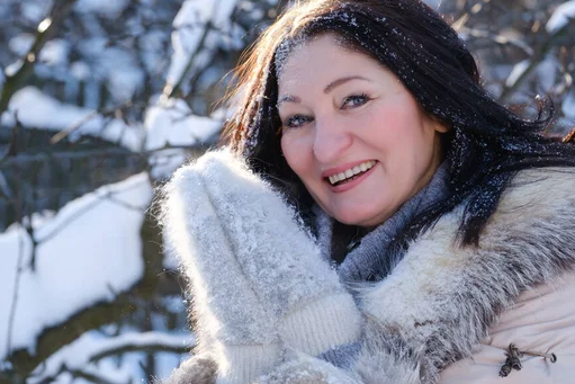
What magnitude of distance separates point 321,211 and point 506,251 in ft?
2.10

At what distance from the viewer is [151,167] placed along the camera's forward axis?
332cm

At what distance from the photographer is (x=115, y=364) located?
4.85 meters

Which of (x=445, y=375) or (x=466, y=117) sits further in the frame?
(x=466, y=117)

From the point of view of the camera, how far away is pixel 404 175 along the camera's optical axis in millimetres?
1937

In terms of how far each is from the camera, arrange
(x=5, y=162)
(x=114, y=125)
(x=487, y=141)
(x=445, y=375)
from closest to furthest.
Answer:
1. (x=445, y=375)
2. (x=487, y=141)
3. (x=5, y=162)
4. (x=114, y=125)

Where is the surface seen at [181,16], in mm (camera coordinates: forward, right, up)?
(3824, -457, 758)

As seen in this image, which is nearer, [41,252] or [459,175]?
[459,175]

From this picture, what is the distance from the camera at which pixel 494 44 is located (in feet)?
13.0

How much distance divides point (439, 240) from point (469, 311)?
0.16 meters

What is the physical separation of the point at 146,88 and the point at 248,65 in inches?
70.6

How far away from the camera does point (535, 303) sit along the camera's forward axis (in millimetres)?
1603

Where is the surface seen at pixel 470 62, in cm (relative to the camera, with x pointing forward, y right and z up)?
(205, 42, 30)

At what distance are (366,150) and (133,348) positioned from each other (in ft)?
6.01

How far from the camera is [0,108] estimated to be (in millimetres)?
3366

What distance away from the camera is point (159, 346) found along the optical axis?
3.41m

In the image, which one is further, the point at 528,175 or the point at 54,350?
the point at 54,350

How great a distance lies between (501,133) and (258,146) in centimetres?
61

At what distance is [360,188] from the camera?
1.92m

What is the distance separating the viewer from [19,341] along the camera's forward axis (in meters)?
3.26

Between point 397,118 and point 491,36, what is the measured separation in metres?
2.01

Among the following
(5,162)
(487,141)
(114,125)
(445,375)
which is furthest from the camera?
(114,125)

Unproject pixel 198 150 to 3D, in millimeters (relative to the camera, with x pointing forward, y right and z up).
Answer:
(3401, -341, 160)
